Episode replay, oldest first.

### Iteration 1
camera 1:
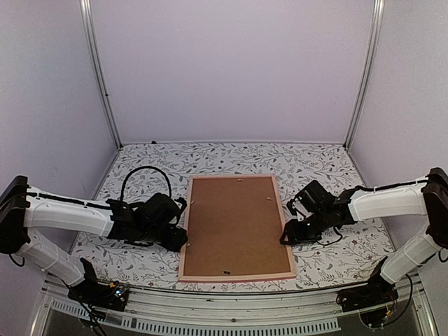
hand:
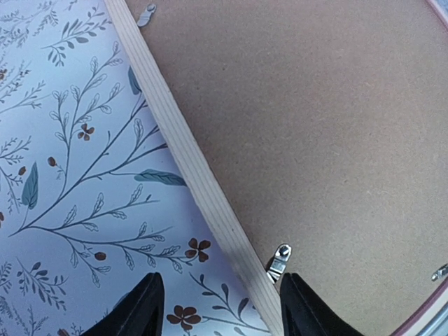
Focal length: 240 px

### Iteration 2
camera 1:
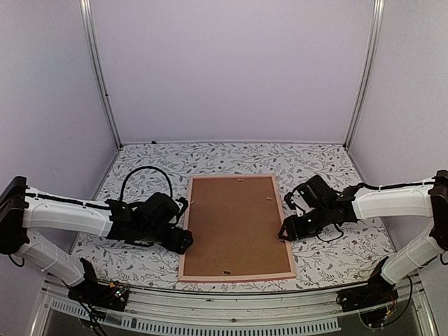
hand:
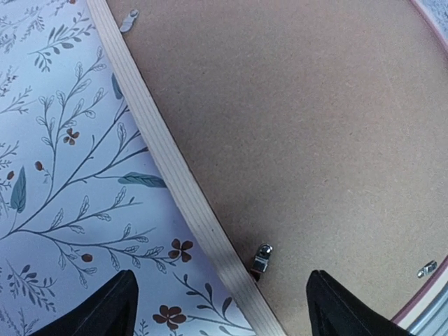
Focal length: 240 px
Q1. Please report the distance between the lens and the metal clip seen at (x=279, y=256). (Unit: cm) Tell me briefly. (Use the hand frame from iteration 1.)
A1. 12.1cm from the camera.

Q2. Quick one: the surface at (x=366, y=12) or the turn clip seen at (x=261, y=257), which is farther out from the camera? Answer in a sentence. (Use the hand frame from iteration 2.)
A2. The surface at (x=366, y=12) is more distant.

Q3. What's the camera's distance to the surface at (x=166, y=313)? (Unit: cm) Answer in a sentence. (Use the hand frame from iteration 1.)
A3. That's 12.5cm.

